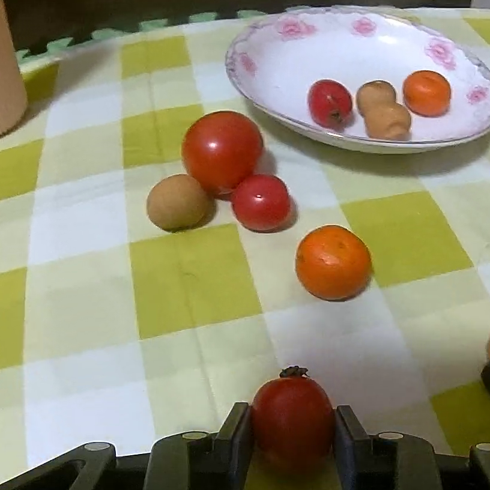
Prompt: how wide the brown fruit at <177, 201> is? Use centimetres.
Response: ~2.9 centimetres

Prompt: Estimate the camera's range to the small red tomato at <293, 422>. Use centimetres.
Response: ~14.0 centimetres

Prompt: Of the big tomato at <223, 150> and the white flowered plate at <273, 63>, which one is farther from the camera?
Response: the white flowered plate

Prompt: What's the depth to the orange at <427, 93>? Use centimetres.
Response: ~25.8 centimetres

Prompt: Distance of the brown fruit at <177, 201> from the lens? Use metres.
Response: ~0.203 metres

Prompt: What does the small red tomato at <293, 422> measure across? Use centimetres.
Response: ~2.8 centimetres

